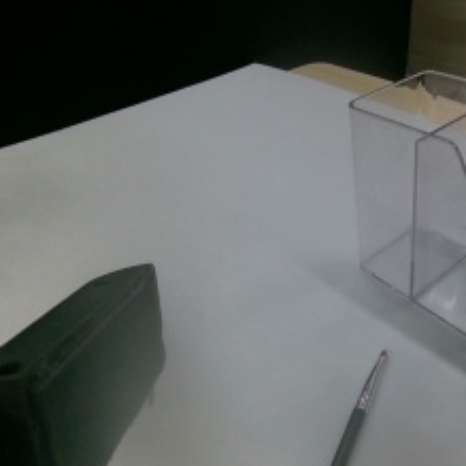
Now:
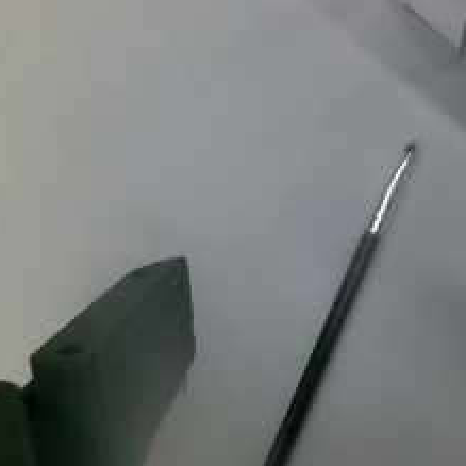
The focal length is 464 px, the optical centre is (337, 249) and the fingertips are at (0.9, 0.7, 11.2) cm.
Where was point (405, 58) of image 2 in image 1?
[375, 303]
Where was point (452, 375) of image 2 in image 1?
out of view
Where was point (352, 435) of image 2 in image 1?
out of view
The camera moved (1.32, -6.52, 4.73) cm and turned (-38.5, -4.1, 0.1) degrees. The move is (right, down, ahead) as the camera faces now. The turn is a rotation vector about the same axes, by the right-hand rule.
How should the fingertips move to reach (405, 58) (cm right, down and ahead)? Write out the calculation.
Match in image 1: (375, 303)
Lens distortion: small
Without the rotation = (375, 303) rotated by (38.5, 4.1, -0.1) degrees = (419, -41)
Parallax in y = -41 - 58 = -99 px
Pixels from centre = -41 - 249 = -290 px
Depth = (focal length * move down - pixels from centre * move ahead) / parallax = (464 * (-6.52) - (-290) * 4.73) / (-99) = (-3025.28 - (-1371.7)) / (-99) = -1653.58 / (-99) = 16.7 cm
Right of the camera = (x - centre x) * depth / focal length = (405 - 337) * 16.7 / 464 = 2.4 cm
Down from the camera = (y - centre y) * depth / focal length = (58 - 249) * 16.7 / 464 = -6.9 cm
Offset = (right, down, depth) - fingertips = (2.4, -6.9, 16.7) - (0.9, 0.7, 11.2) = (1.5, -7.6, 5.5) cm
If I closed now, would that point be between the fingertips? no
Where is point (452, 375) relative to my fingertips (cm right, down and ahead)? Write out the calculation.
Match in image 1: out of view, so can't triangulate
Depth ≈ 14.3 cm
Right of the camera = (x - centre x) * depth / focal length = (452 - 337) * 14.3 / 464 = 3.5 cm
Down from the camera = (y - centre y) * depth / focal length = (375 - 249) * 14.3 / 464 = 3.9 cm
Offset = (right, down, depth) - fingertips = (3.5, 3.9, 14.3) - (0.9, 0.7, 11.2) = (2.6, 3.2, 3.1) cm
If I closed now, would that point be between the fingertips? no
